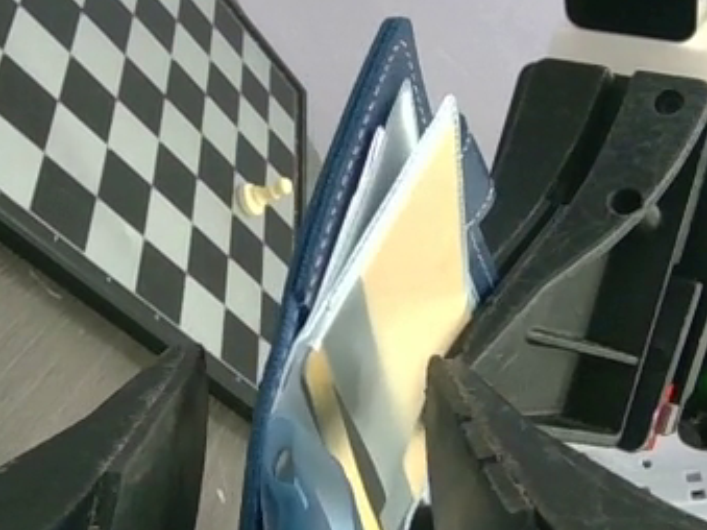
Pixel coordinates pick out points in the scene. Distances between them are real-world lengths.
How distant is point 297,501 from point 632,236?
14.6 centimetres

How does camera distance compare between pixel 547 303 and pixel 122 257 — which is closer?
pixel 547 303

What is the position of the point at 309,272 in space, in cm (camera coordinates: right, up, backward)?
(-0.7, -0.1, -14.0)

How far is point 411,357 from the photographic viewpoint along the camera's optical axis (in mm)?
176

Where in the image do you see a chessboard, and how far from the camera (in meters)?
[69,67], 0.449 meters

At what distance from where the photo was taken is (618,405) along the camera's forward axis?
24.4 centimetres

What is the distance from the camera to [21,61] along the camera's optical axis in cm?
41.7

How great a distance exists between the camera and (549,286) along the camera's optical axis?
0.708ft

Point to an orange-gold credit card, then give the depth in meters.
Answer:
(407,299), 0.169 meters

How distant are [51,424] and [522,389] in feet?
0.799

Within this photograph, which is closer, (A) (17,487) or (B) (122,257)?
(A) (17,487)

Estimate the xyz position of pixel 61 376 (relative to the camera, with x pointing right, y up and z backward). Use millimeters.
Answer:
(-133, -50, -405)

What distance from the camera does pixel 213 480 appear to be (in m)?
0.483

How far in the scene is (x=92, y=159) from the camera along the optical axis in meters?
0.444

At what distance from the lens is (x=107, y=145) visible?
1.502 feet

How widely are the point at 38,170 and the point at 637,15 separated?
10.53 inches

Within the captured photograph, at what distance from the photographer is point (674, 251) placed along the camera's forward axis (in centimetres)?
24.5

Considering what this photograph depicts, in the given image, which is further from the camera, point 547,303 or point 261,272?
point 261,272

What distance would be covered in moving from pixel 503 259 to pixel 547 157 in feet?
0.130
